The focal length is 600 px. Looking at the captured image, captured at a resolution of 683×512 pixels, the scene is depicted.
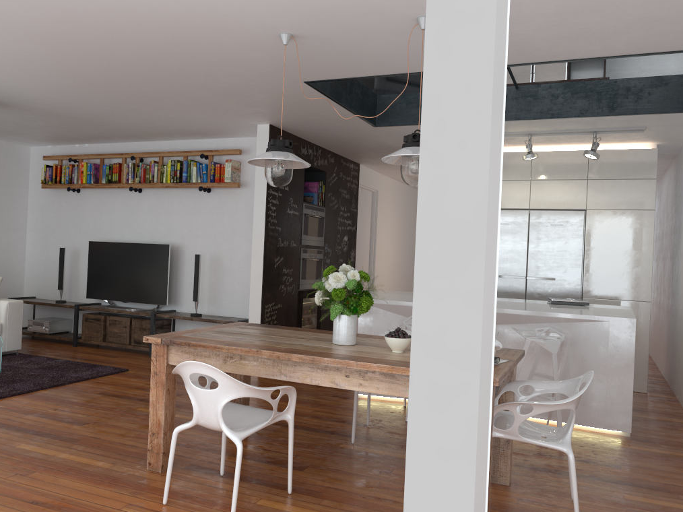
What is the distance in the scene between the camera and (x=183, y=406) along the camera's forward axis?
464 cm

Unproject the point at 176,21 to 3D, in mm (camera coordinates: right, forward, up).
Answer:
(-937, 3381, 1329)

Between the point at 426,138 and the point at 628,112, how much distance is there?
4882 mm

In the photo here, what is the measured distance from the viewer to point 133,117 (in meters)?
5.93

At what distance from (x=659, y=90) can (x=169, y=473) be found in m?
4.62

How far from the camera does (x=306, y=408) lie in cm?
475

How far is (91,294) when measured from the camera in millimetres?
7286

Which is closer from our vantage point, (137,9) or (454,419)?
(454,419)

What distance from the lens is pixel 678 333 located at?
587 centimetres

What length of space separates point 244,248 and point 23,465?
3.68 meters

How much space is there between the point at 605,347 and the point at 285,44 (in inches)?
121

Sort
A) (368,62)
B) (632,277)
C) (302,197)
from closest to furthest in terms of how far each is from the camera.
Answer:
(368,62) → (632,277) → (302,197)

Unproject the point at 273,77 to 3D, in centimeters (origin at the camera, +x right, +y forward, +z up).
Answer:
(-50, 438, 131)

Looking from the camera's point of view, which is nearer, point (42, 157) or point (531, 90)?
point (531, 90)

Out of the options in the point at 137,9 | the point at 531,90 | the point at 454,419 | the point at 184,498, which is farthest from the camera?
the point at 531,90

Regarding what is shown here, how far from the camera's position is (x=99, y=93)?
5054 millimetres

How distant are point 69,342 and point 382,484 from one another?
218 inches

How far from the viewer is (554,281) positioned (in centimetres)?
631

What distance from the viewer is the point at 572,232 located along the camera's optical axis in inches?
246

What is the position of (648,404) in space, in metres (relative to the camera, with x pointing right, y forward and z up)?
(2.80, 5.45, -1.35)

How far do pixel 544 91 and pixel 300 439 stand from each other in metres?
3.57

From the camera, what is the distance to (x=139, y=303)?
7.23m

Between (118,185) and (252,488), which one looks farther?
(118,185)
